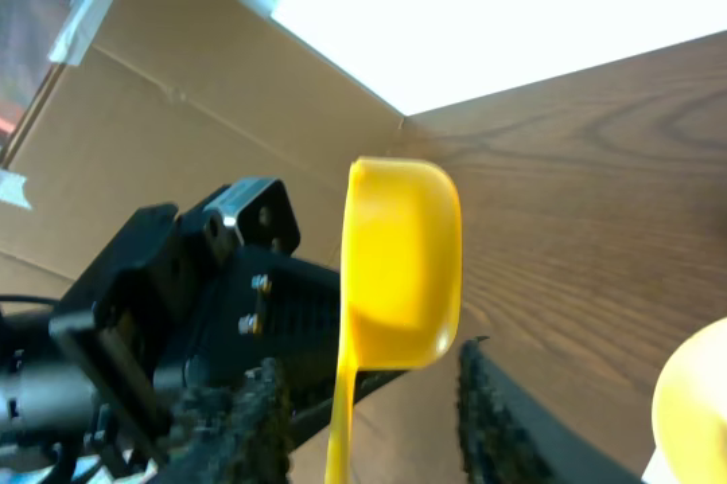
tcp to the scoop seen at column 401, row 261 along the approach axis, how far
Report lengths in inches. 1.0 inches
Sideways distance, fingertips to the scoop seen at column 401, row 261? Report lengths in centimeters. right by 1.1 centimeters
